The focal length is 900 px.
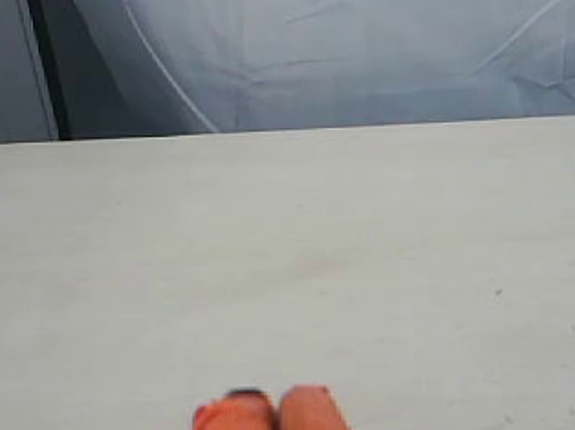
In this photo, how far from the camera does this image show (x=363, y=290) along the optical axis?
51.8 centimetres

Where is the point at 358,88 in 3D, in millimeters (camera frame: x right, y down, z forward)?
(62, -112, 801)

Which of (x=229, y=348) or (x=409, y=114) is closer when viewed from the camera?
(x=229, y=348)

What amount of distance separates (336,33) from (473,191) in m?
0.229

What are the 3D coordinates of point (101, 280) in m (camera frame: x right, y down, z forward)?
(-0.113, 0.040, 0.547)

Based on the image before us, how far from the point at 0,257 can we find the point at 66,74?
0.328 m

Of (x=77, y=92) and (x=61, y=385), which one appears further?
(x=77, y=92)

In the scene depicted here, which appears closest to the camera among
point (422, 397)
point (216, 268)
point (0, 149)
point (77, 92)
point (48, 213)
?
point (422, 397)

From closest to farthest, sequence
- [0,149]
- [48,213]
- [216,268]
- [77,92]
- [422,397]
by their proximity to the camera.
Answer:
[422,397] → [216,268] → [48,213] → [0,149] → [77,92]

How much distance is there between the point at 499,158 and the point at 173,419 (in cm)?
34.4

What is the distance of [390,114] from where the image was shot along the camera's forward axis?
0.810 m

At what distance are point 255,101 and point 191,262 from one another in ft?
0.953

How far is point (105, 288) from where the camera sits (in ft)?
1.763

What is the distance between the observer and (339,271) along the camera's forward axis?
538mm

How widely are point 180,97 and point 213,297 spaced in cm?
34.7

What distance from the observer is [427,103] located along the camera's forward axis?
31.54 inches

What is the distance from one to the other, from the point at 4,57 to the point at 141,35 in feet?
0.740

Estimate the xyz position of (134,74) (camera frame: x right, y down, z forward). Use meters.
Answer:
(-0.142, -0.131, 0.835)

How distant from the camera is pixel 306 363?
1.506 feet

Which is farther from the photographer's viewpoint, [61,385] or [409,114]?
[409,114]

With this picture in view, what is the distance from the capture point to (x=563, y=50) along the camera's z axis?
30.51 inches

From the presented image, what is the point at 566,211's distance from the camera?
0.583 metres

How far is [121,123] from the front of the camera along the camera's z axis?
87.9 cm
